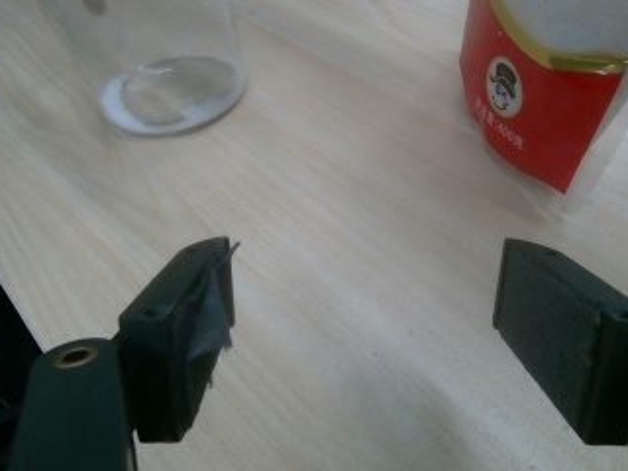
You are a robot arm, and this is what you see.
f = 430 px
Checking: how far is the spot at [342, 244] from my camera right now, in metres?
0.17 metres.
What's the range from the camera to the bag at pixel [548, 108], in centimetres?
15 centimetres.
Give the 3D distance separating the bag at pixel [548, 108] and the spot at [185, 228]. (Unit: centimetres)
14 centimetres.
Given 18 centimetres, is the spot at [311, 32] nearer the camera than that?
No.
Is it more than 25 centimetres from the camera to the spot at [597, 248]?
No.
